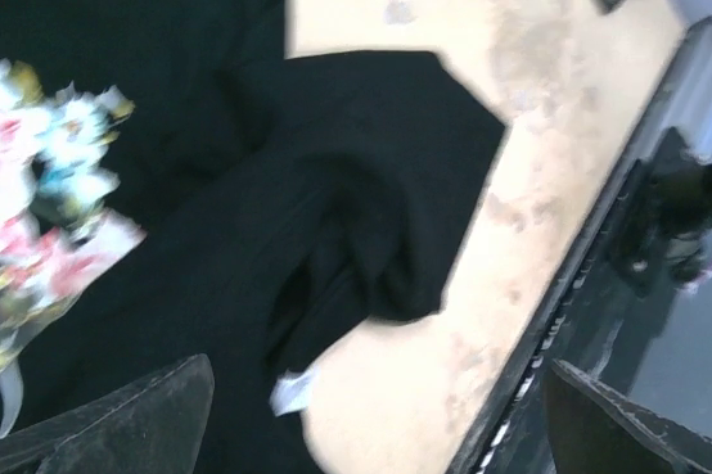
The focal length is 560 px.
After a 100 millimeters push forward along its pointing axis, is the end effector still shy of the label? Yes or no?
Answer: no
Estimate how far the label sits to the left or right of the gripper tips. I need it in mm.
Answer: 56 left
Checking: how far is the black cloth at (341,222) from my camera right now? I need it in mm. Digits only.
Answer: 317
